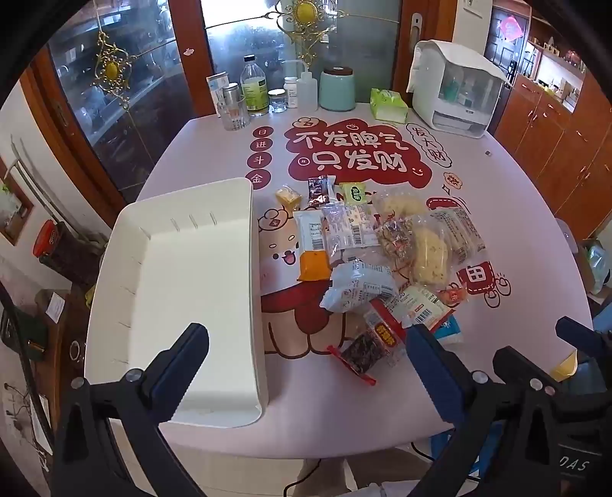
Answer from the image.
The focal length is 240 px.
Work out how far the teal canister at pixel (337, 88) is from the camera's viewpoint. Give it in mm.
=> Approx. 534 mm
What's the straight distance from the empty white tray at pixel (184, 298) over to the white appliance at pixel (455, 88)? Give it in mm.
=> Approx. 829 mm
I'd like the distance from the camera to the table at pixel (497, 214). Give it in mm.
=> Approx. 389 mm
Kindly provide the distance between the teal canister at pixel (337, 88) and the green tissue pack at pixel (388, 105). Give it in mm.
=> Approx. 154 mm
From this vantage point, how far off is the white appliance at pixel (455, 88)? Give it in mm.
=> Approx. 431 mm
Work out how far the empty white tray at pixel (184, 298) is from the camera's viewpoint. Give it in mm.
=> Approx. 317 mm
